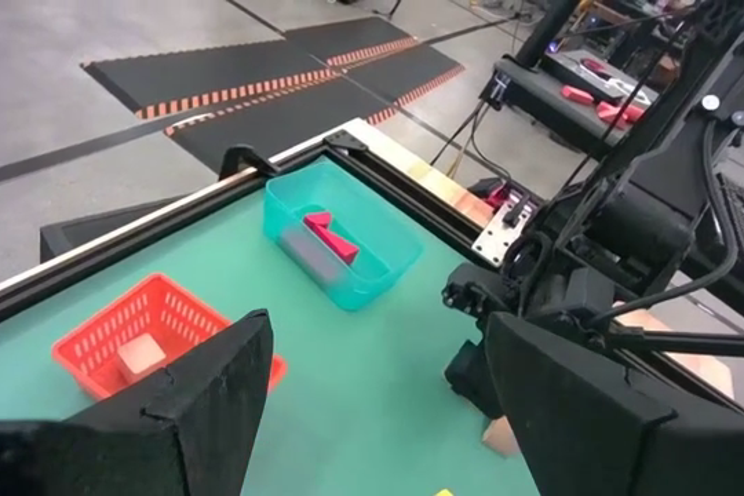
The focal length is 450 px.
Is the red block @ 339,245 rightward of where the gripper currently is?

no

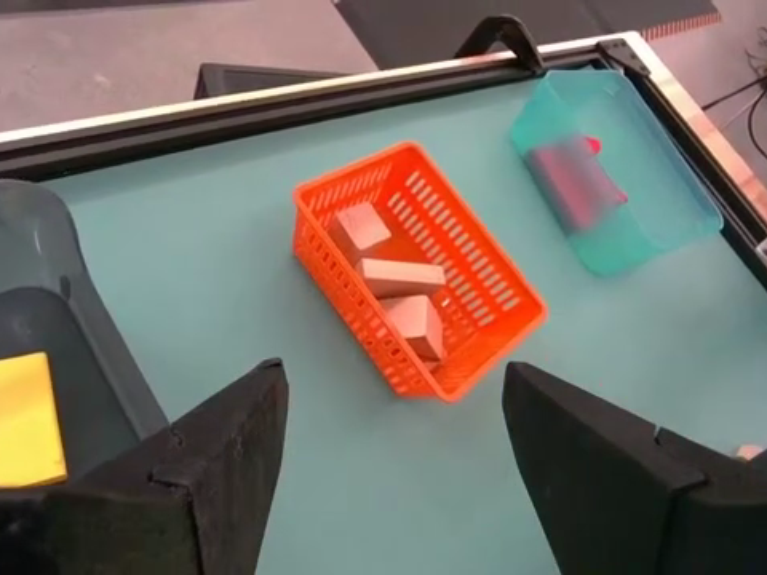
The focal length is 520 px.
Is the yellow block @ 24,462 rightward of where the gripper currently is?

no

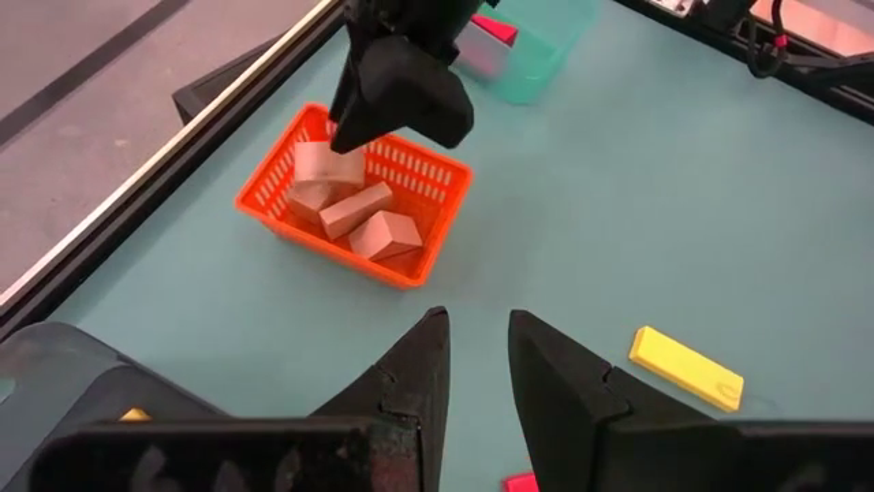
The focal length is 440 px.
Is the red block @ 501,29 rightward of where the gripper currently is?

yes

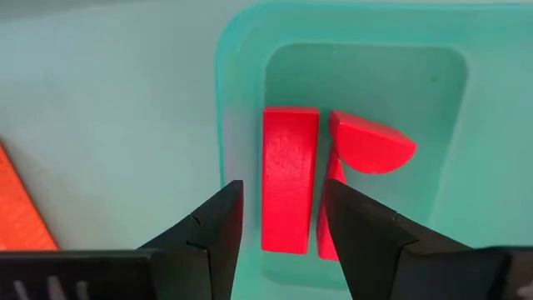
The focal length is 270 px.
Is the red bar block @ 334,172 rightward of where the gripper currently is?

yes

